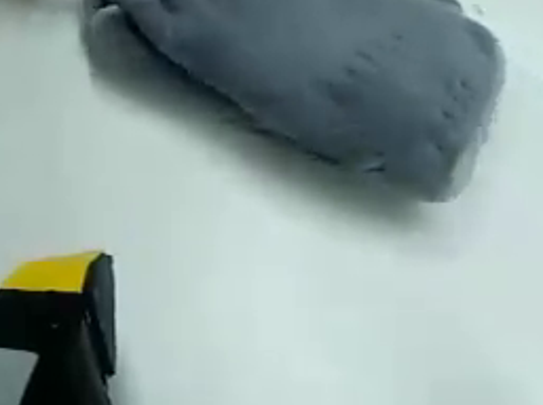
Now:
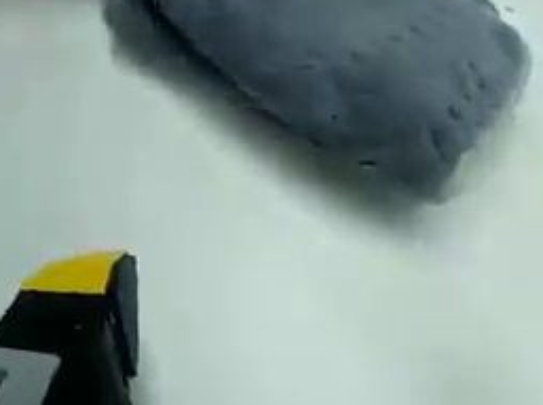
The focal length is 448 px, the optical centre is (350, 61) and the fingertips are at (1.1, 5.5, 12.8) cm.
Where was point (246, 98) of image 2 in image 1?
[237, 110]
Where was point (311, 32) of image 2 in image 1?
[284, 41]
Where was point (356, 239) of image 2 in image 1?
[342, 245]
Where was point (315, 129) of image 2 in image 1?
[308, 139]
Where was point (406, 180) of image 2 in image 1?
[399, 186]
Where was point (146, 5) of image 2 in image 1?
[126, 21]
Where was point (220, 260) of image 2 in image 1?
[202, 265]
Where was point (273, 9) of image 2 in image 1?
[246, 19]
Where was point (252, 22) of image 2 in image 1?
[227, 32]
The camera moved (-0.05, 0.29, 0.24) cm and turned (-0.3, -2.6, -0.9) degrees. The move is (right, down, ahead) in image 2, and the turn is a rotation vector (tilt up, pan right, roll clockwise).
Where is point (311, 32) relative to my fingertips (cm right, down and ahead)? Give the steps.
Match in image 1: (284, 41)
Lens distortion: small
With the camera's turn undone = (284, 41) rotated by (0.3, 2.6, 0.9) degrees = (305, 38)
Parallax in x = 305 - 311 = -6 px, too small to triangulate
Estimated depth ≈ 21.6 cm
Right of the camera = (x - centre x) · depth / focal length = (311 - 350) · 21.6 / 448 = -1.9 cm
Down from the camera = (y - centre y) · depth / focal length = (32 - 61) · 21.6 / 448 = -1.4 cm
Offset = (right, down, depth) - fingertips = (-1.9, -1.4, 21.6) - (1.1, 5.5, 12.8) = (-3.0, -6.9, 8.8) cm
Between the fingers? no
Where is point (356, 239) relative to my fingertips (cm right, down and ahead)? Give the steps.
Match in image 1: (342, 245)
Lens distortion: too large to triangulate
Estimated depth ≈ 17.6 cm
Right of the camera ≈ 0.2 cm
Down from the camera ≈ 7.4 cm
Offset = (right, down, depth) - fingertips = (0.2, 7.4, 17.6) - (1.1, 5.5, 12.8) = (-0.9, 1.9, 4.8) cm
Between the fingers? no
